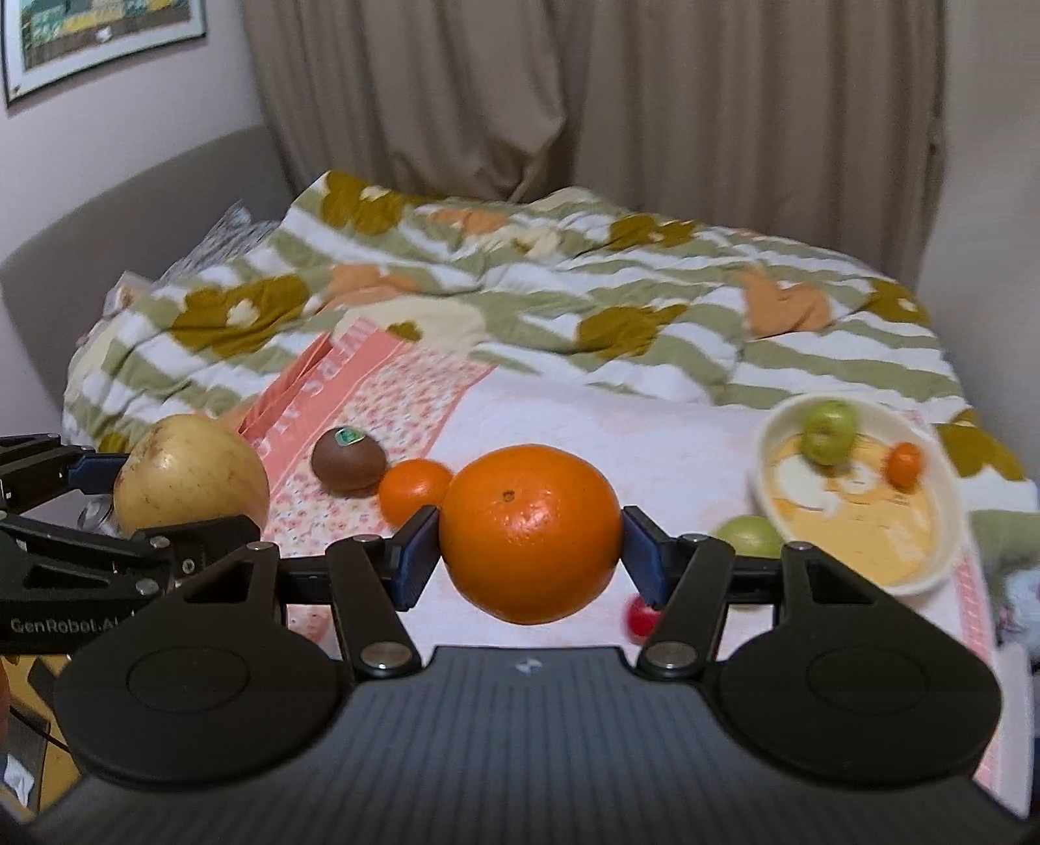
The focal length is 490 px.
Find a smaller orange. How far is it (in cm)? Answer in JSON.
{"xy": [413, 491], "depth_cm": 31.7}
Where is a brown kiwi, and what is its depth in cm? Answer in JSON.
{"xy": [347, 461], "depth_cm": 35.2}
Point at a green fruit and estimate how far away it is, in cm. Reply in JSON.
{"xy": [828, 431], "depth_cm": 32.7}
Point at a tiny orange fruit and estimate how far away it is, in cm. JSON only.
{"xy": [905, 465], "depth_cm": 30.7}
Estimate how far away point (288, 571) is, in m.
0.09
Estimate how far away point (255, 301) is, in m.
0.95
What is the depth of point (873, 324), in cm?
81.4
